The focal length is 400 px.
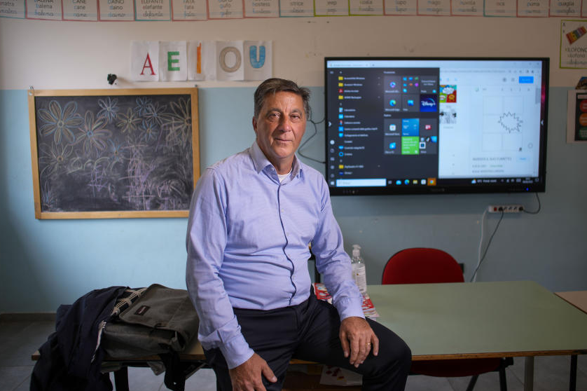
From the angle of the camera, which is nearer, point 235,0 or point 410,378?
point 410,378

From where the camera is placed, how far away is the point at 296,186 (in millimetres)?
1590

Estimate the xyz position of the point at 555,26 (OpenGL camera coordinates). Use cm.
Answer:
(192, 124, -286)

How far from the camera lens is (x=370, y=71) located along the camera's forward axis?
2.72m

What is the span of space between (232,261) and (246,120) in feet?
5.56

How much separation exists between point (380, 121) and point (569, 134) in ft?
4.84

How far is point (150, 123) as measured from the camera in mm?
2915

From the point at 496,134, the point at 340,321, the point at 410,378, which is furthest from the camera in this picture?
the point at 496,134

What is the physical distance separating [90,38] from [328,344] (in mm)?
2713

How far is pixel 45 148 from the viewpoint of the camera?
2.95 metres

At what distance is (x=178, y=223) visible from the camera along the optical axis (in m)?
3.03

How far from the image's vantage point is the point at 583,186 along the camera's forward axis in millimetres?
2998

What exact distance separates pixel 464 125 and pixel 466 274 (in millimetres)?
1148

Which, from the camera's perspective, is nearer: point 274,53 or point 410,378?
point 410,378

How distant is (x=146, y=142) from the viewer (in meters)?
2.93

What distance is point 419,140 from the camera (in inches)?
109

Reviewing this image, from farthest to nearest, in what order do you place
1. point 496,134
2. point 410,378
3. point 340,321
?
point 496,134 → point 410,378 → point 340,321

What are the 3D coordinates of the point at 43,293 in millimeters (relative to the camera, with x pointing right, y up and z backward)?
(-1888, -737, -3097)

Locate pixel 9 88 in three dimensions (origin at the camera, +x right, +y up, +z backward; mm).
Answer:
(-2048, 773, -2922)

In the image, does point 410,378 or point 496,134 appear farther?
point 496,134

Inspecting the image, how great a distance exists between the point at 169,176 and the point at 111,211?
499 mm

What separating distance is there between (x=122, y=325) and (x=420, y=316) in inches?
42.9

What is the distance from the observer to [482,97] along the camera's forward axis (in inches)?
109
